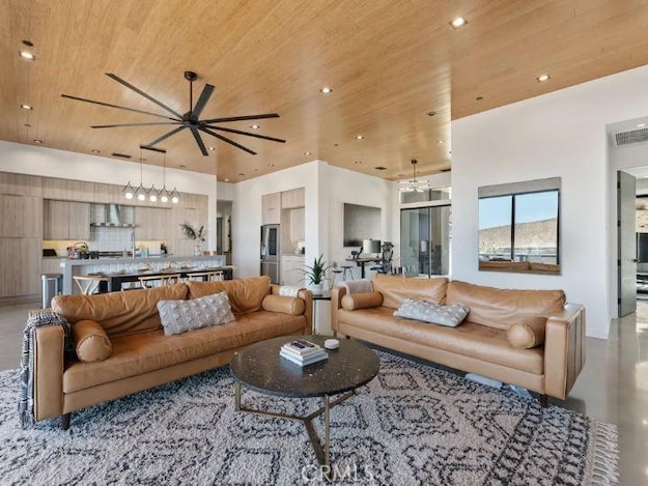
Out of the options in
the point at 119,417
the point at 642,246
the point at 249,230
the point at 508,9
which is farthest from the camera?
the point at 249,230

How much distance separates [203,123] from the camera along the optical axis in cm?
369

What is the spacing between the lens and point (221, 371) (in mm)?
3229

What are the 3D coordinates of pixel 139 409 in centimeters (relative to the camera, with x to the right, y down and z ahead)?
(-139, 126, 251)

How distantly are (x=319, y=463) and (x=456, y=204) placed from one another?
4.67 metres

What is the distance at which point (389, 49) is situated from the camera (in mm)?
3468

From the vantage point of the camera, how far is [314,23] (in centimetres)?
306

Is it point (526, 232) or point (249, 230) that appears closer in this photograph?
point (526, 232)

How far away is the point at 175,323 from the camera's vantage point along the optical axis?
9.93ft

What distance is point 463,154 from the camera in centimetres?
543

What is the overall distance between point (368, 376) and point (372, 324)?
165 centimetres

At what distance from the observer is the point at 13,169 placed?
6.70m

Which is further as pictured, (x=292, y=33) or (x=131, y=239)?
(x=131, y=239)

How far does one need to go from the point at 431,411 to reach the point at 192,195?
8.52 m

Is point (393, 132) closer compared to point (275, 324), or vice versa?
point (275, 324)

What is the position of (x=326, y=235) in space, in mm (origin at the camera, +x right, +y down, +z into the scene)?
(48, -175, 8094)

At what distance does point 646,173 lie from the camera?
19.2 ft

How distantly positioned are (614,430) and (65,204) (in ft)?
31.8

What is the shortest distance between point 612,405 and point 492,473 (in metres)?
1.54

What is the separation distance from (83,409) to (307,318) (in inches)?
84.6

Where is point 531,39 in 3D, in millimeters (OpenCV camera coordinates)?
(2053, -2012, 3284)

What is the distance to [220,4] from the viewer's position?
2.83 m

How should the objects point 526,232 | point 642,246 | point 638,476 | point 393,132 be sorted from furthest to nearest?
point 642,246 → point 393,132 → point 526,232 → point 638,476
